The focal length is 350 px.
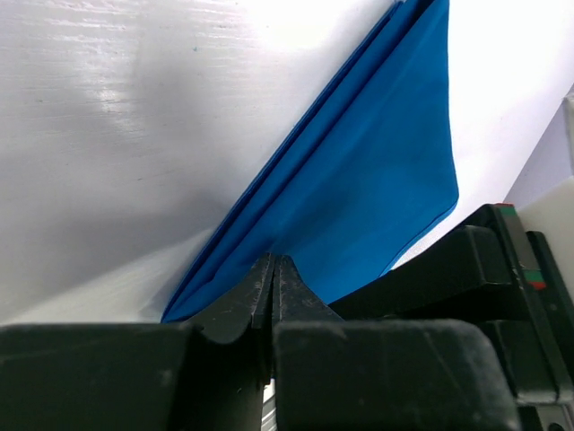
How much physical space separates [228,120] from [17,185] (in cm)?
6.9

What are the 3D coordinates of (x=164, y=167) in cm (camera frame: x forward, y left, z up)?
(12.4, 4.4, 1.9)

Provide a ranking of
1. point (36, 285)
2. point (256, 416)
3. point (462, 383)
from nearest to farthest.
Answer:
point (462, 383)
point (256, 416)
point (36, 285)

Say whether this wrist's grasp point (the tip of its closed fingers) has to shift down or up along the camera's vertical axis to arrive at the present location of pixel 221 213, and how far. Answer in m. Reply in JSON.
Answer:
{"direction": "up", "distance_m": 0.019}

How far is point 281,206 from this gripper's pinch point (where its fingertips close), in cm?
3.4

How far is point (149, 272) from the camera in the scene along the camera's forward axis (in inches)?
5.72

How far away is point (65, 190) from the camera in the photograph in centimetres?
10.4

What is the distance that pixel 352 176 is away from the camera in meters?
0.202

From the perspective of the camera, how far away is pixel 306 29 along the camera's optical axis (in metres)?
0.134

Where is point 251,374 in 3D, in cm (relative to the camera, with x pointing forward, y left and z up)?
(6.3, 0.7, -2.8)

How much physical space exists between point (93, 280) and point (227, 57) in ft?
0.305

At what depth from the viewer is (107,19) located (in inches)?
3.50

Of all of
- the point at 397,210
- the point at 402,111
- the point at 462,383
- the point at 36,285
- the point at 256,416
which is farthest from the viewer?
the point at 397,210

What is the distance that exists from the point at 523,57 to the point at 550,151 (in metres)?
0.384

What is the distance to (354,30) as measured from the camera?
151 mm

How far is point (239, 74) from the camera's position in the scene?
0.407 feet

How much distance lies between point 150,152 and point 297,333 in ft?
0.336

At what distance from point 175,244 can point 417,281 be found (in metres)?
0.096

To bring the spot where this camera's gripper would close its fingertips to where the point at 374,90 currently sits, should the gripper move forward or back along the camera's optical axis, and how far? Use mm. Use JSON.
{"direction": "forward", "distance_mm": 23}

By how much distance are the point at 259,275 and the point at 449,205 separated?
283mm

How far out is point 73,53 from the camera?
0.088 meters

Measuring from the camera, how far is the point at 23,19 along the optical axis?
78 mm

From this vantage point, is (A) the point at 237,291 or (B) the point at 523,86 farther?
(B) the point at 523,86

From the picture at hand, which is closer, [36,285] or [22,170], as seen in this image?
[22,170]

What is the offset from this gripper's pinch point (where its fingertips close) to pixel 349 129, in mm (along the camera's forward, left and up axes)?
(27, -36, 62)

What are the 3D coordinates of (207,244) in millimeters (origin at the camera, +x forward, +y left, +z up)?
(160, 37, -11)

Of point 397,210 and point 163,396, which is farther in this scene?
point 397,210
